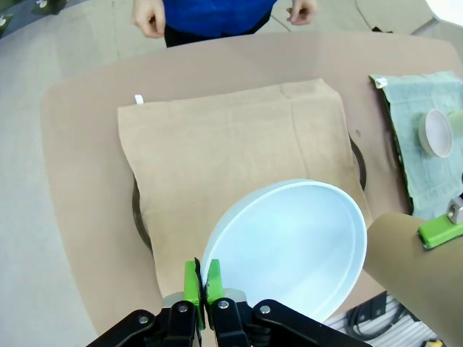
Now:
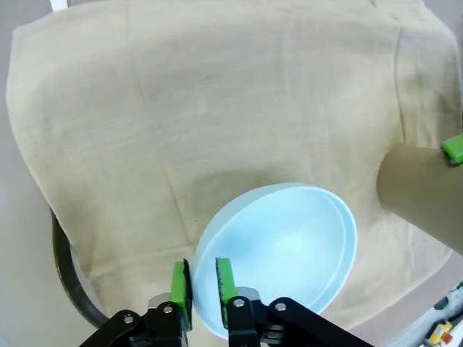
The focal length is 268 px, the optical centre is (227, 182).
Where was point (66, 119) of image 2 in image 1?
[143, 147]
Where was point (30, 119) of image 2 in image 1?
[129, 145]
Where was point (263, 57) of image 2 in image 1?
[220, 126]
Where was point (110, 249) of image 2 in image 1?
[155, 203]
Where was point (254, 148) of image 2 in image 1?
[217, 162]
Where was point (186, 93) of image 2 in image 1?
[190, 141]
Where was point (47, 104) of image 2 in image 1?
[137, 141]
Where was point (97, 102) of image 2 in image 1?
[156, 142]
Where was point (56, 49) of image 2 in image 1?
[139, 120]
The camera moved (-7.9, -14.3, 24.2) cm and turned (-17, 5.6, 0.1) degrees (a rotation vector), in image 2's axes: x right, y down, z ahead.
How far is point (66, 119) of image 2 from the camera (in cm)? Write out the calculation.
In image 1: (143, 147)
Lens distortion: too large to triangulate
Estimated depth ≈ 14.8 cm
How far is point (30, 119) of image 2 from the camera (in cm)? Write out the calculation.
In image 1: (129, 145)
Lens distortion: too large to triangulate
Estimated depth ≈ 13.8 cm
